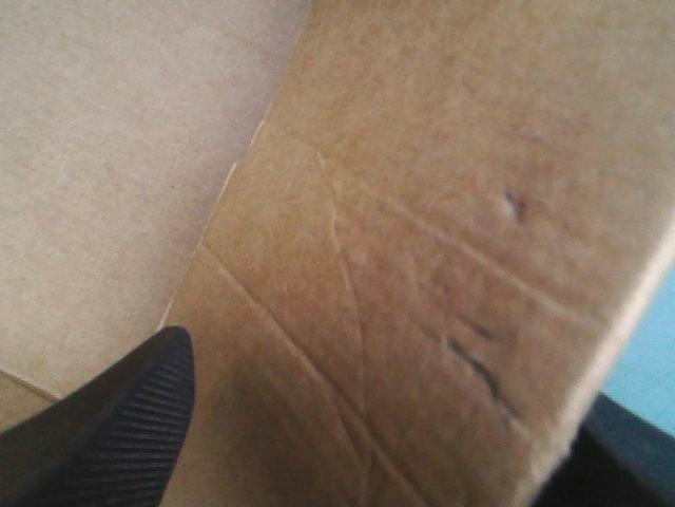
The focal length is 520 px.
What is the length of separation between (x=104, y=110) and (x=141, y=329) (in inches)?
3.02

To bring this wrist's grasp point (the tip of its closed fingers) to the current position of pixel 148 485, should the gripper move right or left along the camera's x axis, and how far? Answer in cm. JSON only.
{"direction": "left", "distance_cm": 3.6}

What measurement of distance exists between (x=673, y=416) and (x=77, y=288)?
0.683ft

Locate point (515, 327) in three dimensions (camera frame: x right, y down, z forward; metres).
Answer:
(0.025, 0.014, 0.075)

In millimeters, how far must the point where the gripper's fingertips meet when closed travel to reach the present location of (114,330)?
103

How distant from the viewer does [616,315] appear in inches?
2.55

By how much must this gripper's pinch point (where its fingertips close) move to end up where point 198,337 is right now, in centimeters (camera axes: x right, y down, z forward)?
(-4.1, -0.1, 2.7)

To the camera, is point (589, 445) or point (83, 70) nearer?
point (589, 445)

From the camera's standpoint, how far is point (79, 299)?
0.610ft

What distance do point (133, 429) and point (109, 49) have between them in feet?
0.436

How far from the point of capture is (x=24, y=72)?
0.178 metres

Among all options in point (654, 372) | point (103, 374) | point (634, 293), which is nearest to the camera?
point (634, 293)

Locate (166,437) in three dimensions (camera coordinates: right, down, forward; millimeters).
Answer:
(-34, 42, 105)

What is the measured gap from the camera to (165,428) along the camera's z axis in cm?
10.4

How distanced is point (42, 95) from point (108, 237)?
52 mm

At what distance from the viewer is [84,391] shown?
0.292 ft

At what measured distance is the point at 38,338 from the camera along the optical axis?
18.9 centimetres

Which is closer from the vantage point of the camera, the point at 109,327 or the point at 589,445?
the point at 589,445

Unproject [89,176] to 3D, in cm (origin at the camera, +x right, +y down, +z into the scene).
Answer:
(-8.5, -1.8, 18.1)

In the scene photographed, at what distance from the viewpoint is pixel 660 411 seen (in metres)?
0.175

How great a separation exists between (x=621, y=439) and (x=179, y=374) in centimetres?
8.2

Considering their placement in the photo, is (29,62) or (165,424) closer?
(165,424)

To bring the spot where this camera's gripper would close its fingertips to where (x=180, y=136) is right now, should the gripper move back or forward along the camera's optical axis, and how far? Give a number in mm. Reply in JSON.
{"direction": "forward", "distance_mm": 55}

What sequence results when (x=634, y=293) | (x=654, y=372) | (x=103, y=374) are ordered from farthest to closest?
(x=654, y=372)
(x=103, y=374)
(x=634, y=293)

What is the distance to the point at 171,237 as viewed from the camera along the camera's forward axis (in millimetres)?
182

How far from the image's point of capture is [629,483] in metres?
0.068
